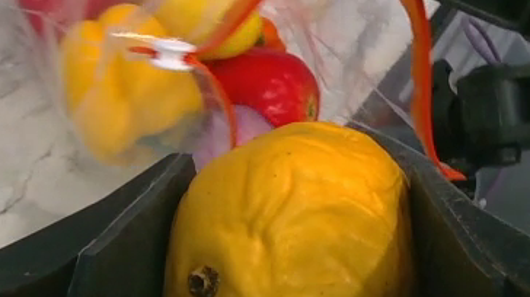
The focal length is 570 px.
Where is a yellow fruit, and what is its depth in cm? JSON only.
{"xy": [293, 281], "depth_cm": 10.4}
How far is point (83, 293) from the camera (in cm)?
7.8
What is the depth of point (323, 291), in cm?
10.5
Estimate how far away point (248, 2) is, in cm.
21.3
